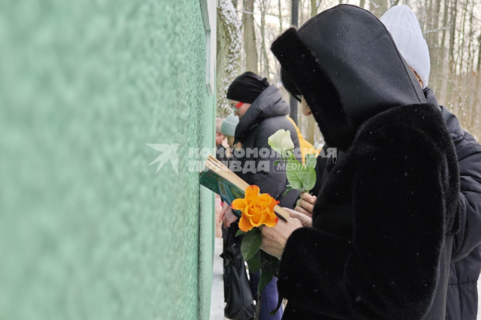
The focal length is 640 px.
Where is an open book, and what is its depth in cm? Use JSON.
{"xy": [228, 184], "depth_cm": 125.4}
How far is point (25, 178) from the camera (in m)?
0.659
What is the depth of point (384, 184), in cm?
117.3
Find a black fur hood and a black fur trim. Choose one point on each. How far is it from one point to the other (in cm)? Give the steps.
Black fur hood: pixel (344, 70), depth ≈ 129.0 cm
Black fur trim: pixel (315, 88), depth ≈ 131.2 cm
Difference across the image ≈ 6.6 cm
Depth difference = 131.2 - 129.0 = 2.2 cm
Total distance = √(difference across the image² + depth difference²) = √(6.6² + 2.2²) = 7.0 cm
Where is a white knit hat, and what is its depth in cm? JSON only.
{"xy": [408, 40], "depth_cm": 180.9}
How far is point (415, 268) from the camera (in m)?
1.168
